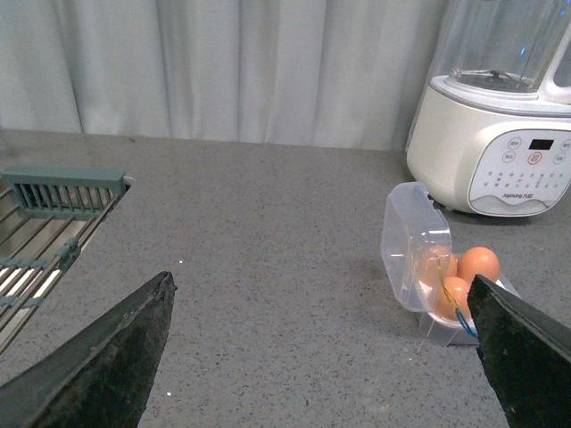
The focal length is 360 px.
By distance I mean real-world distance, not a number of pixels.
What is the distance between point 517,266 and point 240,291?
35.8 centimetres

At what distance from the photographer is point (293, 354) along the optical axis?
1.069 ft

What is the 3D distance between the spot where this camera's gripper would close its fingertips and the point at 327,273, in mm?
325

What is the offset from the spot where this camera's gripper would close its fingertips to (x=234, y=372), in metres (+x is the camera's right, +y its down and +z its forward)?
(-0.054, 0.114, 0.205)

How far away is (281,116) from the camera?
2.342 feet

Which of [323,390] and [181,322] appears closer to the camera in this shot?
[323,390]

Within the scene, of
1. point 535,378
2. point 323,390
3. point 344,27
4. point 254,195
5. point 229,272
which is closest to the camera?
point 535,378

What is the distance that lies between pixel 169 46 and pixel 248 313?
0.534 metres

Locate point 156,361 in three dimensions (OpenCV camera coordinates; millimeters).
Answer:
(-32, 36, 89)

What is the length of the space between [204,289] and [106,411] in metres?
0.325

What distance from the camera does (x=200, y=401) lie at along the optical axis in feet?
0.931

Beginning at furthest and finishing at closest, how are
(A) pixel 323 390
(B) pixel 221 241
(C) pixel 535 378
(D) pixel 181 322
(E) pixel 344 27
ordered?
1. (E) pixel 344 27
2. (B) pixel 221 241
3. (D) pixel 181 322
4. (A) pixel 323 390
5. (C) pixel 535 378

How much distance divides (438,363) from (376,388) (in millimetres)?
69

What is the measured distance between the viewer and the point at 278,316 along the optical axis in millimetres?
363

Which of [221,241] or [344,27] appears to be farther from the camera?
[344,27]

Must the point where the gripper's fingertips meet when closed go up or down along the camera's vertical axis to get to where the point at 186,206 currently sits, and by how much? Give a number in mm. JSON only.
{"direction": "up", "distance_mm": 38}

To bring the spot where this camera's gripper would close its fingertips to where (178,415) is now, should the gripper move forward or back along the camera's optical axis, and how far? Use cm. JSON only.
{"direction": "forward", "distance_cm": 17.2}

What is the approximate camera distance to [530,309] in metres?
0.081

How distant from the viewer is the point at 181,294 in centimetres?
37.9

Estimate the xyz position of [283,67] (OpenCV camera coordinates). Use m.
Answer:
(-0.003, -0.283, 0.660)

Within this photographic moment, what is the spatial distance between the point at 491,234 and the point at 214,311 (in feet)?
1.346

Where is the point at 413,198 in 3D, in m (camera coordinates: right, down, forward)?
(0.121, -0.020, 0.335)

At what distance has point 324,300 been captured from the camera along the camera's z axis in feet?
1.257

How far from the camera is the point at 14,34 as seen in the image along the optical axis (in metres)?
0.638

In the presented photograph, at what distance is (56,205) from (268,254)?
0.418 metres

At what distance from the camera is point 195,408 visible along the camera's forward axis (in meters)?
0.279

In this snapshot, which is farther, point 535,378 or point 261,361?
point 261,361
